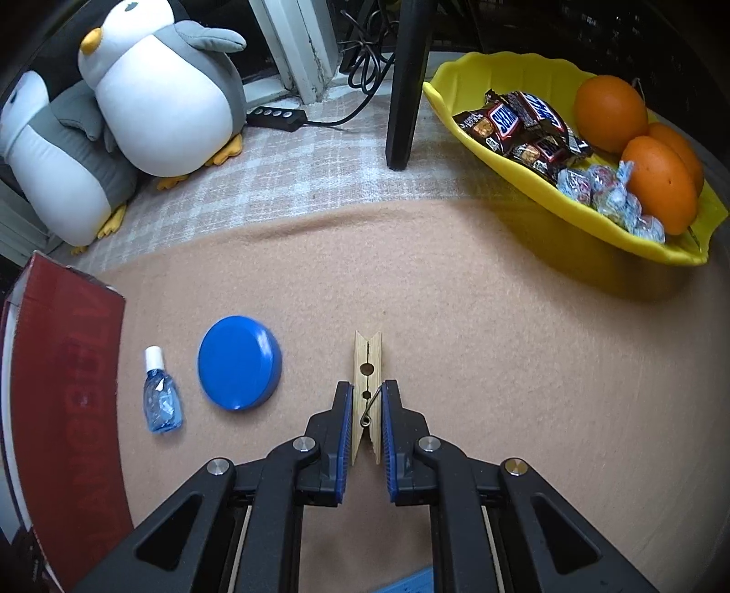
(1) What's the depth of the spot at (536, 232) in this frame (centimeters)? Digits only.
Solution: 14
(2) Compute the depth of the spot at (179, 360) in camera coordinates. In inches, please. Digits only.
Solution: 6
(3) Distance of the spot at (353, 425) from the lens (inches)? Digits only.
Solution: 5
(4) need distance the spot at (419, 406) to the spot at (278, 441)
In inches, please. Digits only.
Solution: 3
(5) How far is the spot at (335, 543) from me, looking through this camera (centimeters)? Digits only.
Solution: 11
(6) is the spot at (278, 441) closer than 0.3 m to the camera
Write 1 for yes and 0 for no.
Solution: 1
